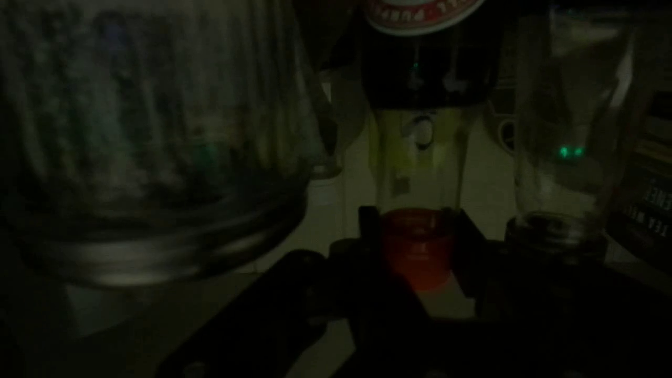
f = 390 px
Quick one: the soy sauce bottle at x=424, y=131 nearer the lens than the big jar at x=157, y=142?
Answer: no
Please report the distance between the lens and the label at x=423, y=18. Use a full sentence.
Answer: The label at x=423, y=18 has a depth from the camera of 11.3 cm.
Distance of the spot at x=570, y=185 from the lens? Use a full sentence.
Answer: In camera coordinates, the spot at x=570, y=185 has a depth of 15.4 cm.
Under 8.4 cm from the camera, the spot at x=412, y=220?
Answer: no
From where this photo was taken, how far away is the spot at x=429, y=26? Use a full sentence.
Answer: From the viewpoint of this photo, the spot at x=429, y=26 is 11.3 cm away.
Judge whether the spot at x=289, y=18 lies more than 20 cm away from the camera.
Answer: no
